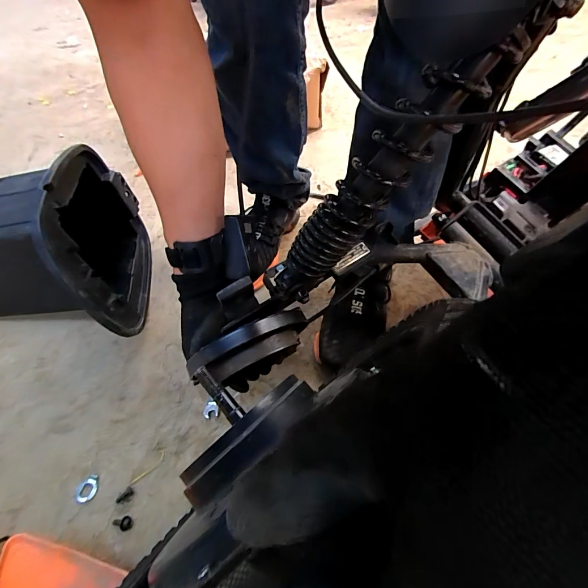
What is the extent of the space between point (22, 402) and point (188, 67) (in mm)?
521

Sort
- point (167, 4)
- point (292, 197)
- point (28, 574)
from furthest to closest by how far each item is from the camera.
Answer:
point (292, 197) → point (28, 574) → point (167, 4)

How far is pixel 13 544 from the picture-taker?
34.5 centimetres

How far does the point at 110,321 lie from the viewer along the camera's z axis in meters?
0.462

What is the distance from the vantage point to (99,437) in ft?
1.502

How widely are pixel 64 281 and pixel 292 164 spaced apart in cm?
36.0

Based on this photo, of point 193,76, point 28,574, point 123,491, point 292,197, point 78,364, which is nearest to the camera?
point 193,76

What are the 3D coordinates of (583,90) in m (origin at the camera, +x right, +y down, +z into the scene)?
(0.281, -0.198, 0.316)

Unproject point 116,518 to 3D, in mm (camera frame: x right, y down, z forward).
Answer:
(-217, 274, 396)

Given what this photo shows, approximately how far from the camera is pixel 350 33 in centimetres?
183.1

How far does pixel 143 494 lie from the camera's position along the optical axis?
1.355 ft

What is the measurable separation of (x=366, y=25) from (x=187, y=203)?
2.114 metres

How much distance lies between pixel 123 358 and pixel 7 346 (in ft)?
0.665

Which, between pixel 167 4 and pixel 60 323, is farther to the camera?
pixel 60 323

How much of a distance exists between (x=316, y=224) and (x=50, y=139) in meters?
1.181

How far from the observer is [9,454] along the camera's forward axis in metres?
0.439

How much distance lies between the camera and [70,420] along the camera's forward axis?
47.0cm

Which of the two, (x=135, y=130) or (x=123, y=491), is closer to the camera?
(x=135, y=130)

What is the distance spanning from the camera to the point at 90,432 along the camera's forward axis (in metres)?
0.461

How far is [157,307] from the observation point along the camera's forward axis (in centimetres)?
60.0

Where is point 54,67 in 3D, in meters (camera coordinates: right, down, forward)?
(-1.102, -1.042, 1.497)

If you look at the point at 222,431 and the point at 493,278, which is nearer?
the point at 493,278

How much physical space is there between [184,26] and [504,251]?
422mm
